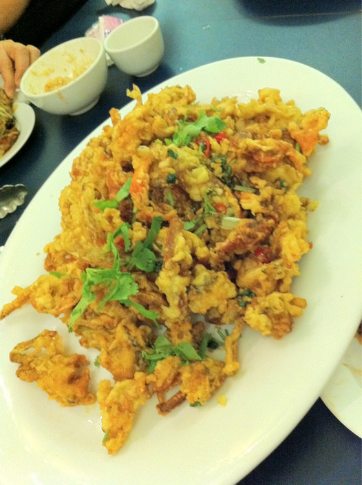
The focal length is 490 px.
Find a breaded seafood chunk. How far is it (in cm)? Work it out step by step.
Pixel: (54, 369)
Opposite edges: (20, 342), (94, 401)
Size in pixels = sqrt((94 - 20)^2 + (401 - 342)^2) = 95 px
Real size ≈ 7.6 cm
Depth = focal length * real size / size in pixels = 490 * 7.6 / 95 = 39.2 cm
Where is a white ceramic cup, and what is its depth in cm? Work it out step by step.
Pixel: (136, 45)
Opposite edges: (121, 70), (153, 17)
Size in pixels = sqrt((153 - 121)^2 + (70 - 17)^2) = 62 px
Real size ≈ 7.4 cm
Depth = focal length * real size / size in pixels = 490 * 7.4 / 62 = 58.5 cm
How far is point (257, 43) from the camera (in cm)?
58.7
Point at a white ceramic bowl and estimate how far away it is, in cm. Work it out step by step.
Pixel: (64, 69)
Opposite edges: (29, 99), (104, 54)
Size in pixels = sqrt((104 - 29)^2 + (99 - 54)^2) = 87 px
Real size ≈ 10.7 cm
Depth = focal length * real size / size in pixels = 490 * 10.7 / 87 = 60.3 cm
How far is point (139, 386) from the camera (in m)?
0.374
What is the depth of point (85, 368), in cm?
40.6
